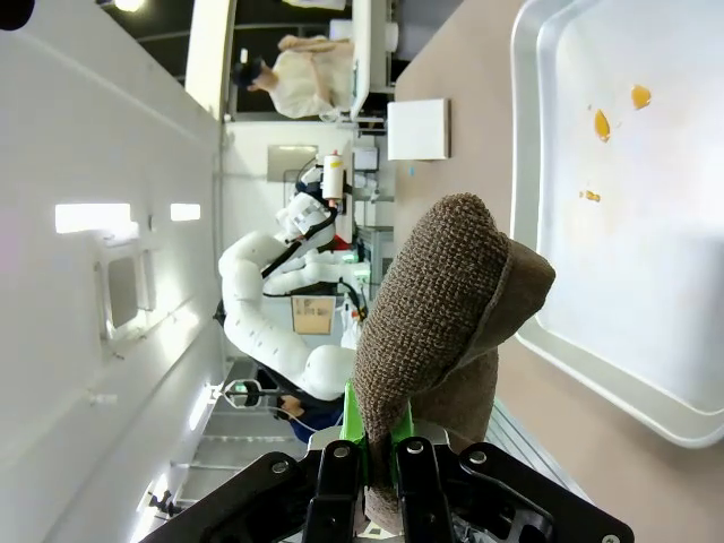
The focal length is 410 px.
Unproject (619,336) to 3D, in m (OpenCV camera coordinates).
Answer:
(0.242, 0.047, 0.318)

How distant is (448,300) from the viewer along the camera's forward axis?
0.353ft

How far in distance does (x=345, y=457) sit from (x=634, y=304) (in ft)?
1.05

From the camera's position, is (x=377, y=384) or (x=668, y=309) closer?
(x=377, y=384)

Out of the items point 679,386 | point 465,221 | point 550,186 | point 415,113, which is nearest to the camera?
point 465,221

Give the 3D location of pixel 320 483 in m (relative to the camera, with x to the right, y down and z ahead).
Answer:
(-0.007, 0.047, 0.089)

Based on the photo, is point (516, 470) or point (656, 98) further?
point (656, 98)

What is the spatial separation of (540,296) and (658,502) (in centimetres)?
29.4

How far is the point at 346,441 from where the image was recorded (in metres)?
0.11

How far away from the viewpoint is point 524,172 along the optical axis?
41.0 centimetres

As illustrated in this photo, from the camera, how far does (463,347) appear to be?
0.11 meters

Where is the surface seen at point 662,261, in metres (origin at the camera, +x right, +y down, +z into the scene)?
(0.246, -0.018, 0.262)

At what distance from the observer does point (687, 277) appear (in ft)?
0.76

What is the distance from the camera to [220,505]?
0.08 m

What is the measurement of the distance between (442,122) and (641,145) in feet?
1.52

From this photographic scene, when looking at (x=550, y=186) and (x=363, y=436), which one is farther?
(x=550, y=186)

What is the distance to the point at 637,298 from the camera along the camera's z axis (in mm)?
296

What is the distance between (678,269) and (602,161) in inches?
5.43

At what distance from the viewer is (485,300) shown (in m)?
0.11

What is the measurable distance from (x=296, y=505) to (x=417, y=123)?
0.74 meters

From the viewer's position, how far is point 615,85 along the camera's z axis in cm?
28.6

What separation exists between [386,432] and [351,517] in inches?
1.52

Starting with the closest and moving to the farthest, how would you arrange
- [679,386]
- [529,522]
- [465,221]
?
[529,522] → [465,221] → [679,386]
